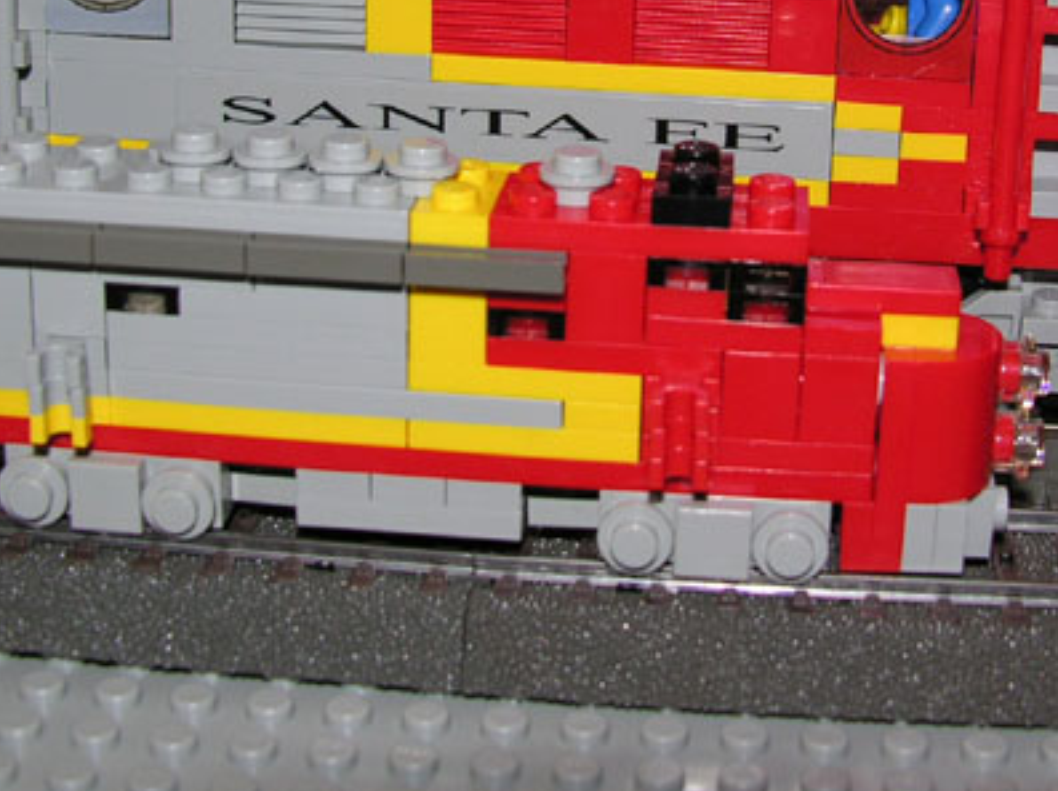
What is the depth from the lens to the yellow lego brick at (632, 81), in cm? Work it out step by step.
Edge pixels: (431, 68), (836, 88)
Real size across the view: about 4.9 cm
Apparent size = sqrt((836 - 431)^2 + (88 - 68)^2) = 405 px
Focal length: about 2150 px
Distance from the camera = focal length * real size / apparent size = 2150 * 4.9 / 405 = 26.0 cm
